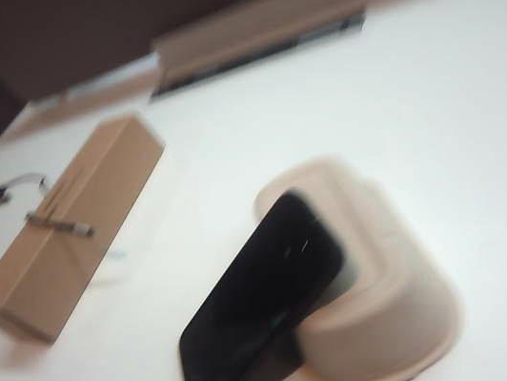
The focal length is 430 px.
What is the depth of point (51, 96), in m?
0.98
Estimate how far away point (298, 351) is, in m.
0.28
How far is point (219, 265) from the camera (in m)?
0.40
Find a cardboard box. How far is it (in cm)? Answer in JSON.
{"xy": [31, 290], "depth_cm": 42.5}
